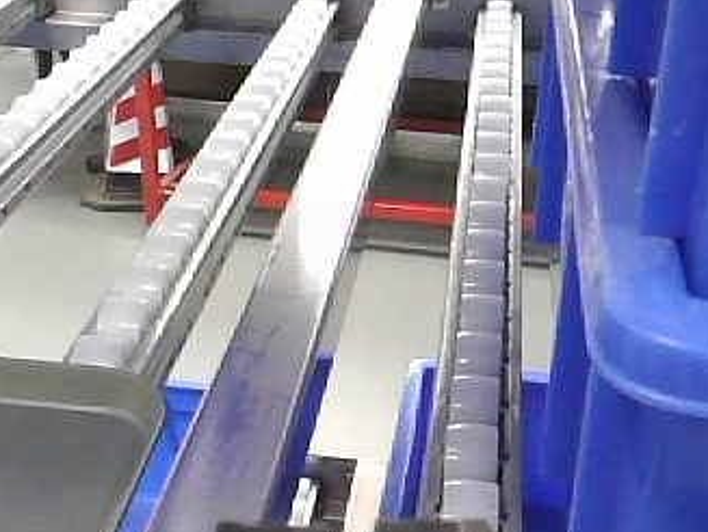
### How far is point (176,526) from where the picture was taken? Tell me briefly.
37.0 cm from the camera.

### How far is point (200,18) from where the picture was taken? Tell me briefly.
122.0 cm from the camera.

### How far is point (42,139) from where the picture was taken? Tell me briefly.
78.7 cm from the camera.

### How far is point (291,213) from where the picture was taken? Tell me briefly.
61.2 cm from the camera.

